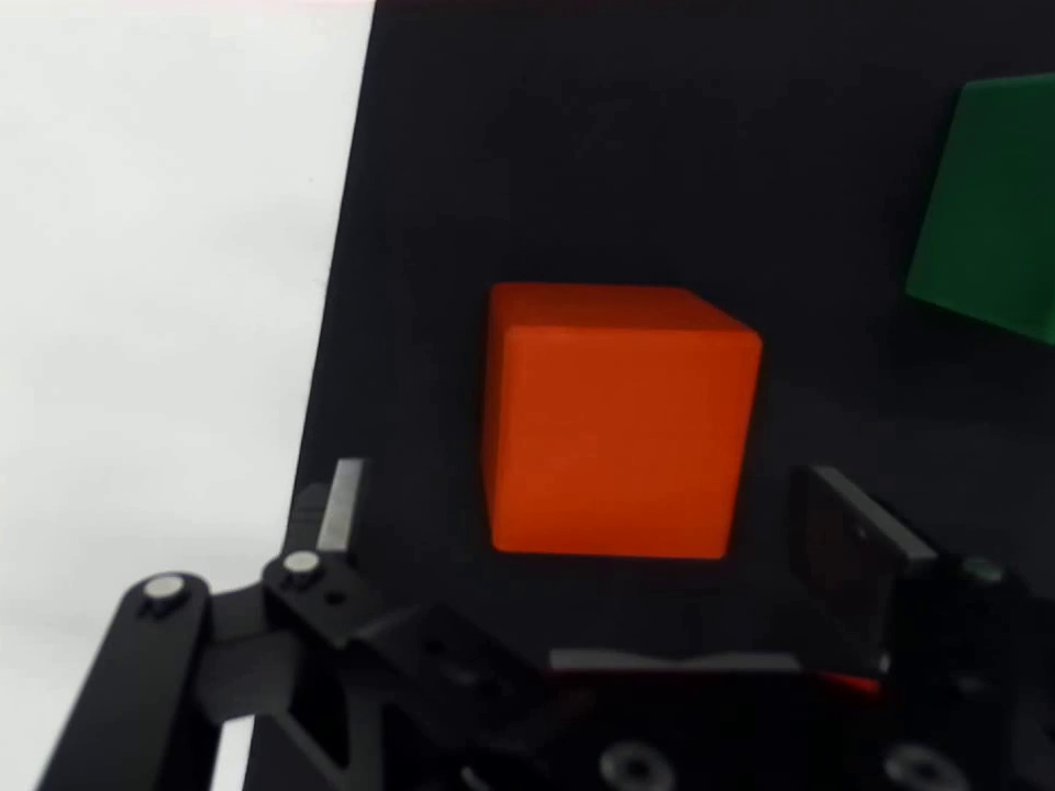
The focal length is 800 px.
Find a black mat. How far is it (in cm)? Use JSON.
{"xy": [614, 144], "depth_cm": 19.9}
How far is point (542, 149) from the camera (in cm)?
20.0
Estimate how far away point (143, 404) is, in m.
0.229
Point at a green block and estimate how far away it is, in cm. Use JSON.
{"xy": [1043, 209], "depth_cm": 15.8}
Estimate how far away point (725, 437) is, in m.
0.160
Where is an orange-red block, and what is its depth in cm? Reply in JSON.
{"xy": [620, 439], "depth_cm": 16.1}
